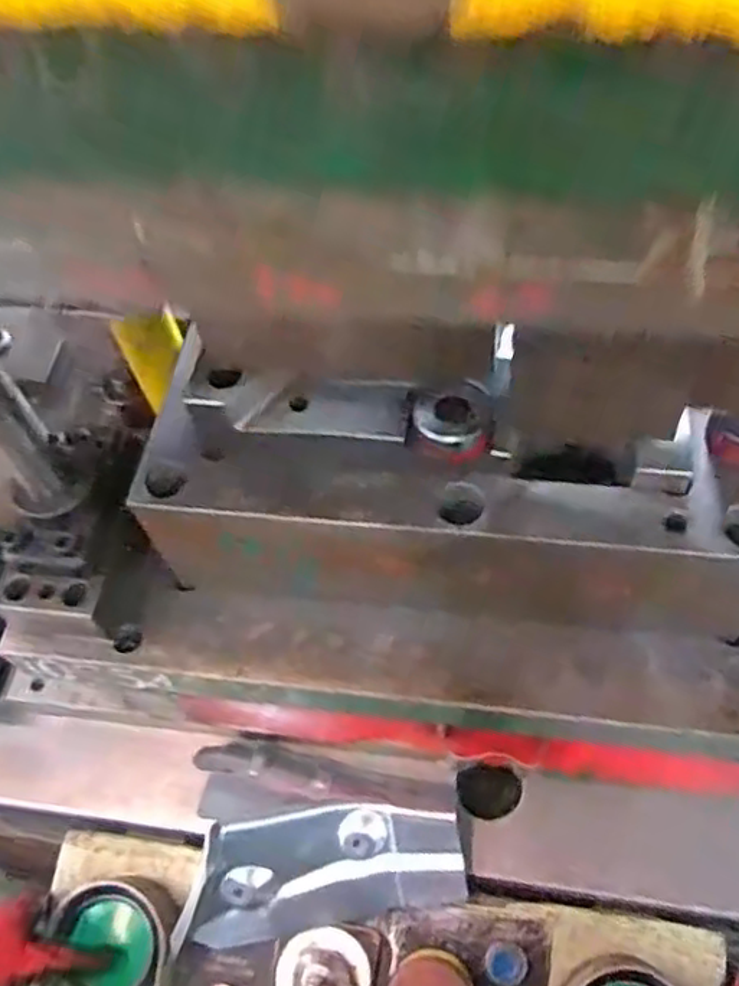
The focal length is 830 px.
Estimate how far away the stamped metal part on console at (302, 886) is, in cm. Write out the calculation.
Opposite edges: (179, 919), (465, 862)
Real size ~ 21.0 cm
Size in the image = sqrt((465 - 179)**2 + (919 - 862)**2) = 292 px
Depth = focal length * real size / size in the image = 830 * 21.0 / 292 = 59.7 cm
